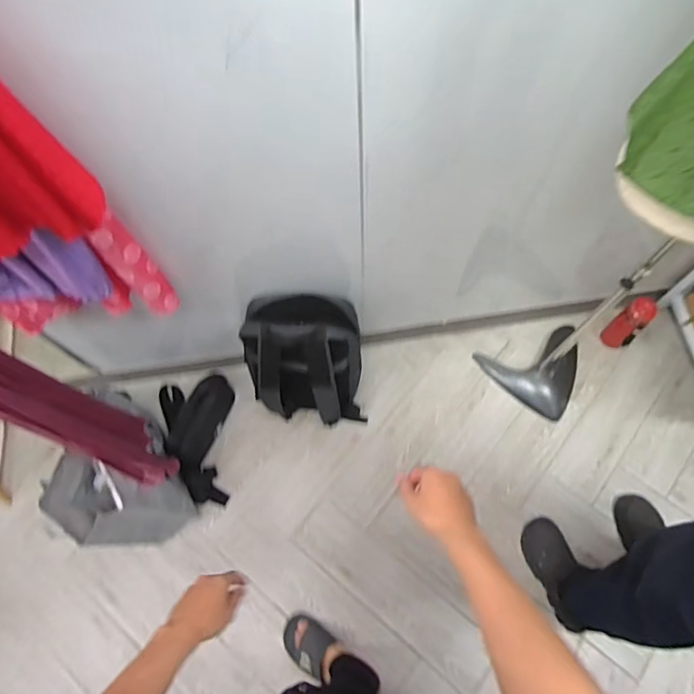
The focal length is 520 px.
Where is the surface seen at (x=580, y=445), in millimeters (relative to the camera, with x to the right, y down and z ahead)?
(691, 292, 1526)

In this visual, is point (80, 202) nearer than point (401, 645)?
Yes

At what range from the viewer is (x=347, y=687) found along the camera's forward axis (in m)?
1.194

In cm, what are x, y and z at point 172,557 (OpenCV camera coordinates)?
(-48.3, 58.4, 143.2)

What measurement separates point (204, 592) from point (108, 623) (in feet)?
2.992

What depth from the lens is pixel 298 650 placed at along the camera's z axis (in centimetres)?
130.0

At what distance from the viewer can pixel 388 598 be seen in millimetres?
1381

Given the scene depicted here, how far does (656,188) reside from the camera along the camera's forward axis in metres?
0.622

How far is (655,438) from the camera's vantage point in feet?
5.007

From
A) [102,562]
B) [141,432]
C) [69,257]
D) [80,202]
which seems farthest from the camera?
[102,562]

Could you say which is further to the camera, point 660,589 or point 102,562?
point 102,562

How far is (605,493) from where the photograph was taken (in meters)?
1.487

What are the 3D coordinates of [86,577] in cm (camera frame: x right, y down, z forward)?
(-69.9, 61.7, 138.5)

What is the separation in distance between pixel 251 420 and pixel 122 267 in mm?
716

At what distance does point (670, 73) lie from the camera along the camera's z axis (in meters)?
0.616

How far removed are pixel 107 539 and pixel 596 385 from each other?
1410 mm

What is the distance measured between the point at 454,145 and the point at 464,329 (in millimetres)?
559

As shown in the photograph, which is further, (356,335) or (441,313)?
(441,313)

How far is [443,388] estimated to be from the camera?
1605 millimetres

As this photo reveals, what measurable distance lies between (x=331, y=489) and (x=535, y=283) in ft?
3.057

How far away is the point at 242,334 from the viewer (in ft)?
4.414

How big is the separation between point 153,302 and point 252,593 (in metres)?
0.833

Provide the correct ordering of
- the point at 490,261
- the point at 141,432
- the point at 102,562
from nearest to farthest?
the point at 141,432 < the point at 102,562 < the point at 490,261
